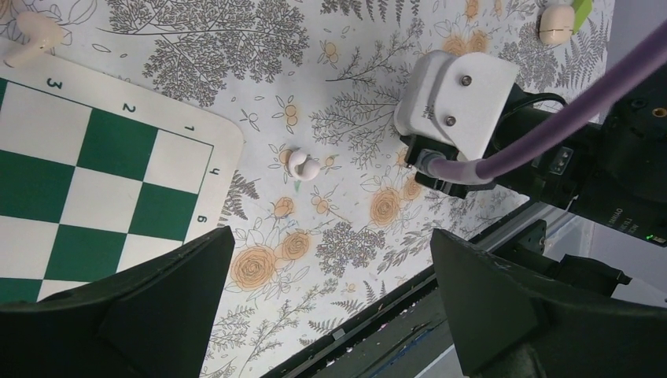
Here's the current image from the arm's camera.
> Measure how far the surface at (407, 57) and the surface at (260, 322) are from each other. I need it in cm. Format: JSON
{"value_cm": 28.3}
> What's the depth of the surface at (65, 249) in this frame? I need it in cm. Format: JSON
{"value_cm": 21.1}
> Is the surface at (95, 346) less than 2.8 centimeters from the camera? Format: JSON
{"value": false}
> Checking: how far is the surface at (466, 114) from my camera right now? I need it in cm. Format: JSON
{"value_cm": 16.5}
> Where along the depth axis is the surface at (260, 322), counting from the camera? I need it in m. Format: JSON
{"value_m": 0.307}
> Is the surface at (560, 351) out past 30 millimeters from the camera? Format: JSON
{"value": true}
